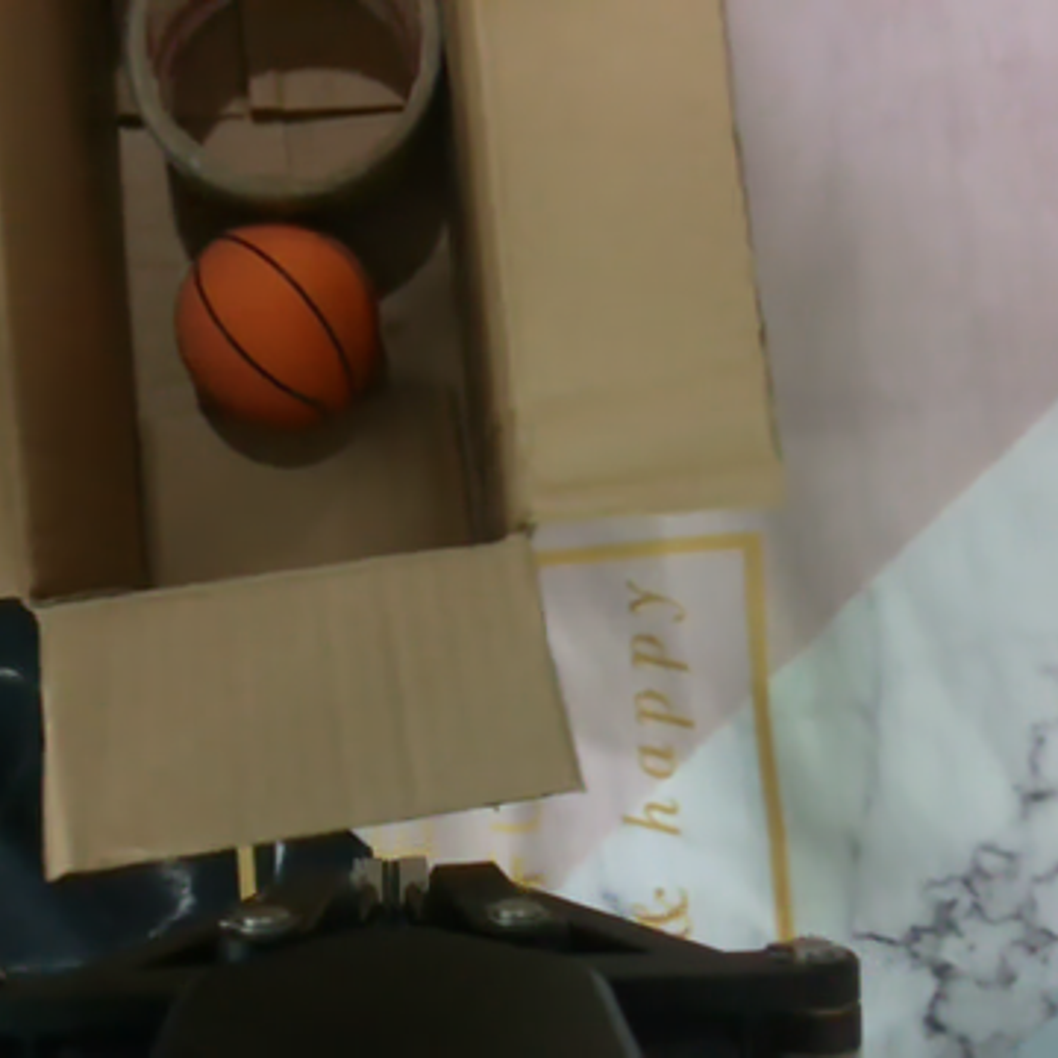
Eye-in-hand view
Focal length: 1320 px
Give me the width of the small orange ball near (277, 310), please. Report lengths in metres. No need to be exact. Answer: About 0.06 m.
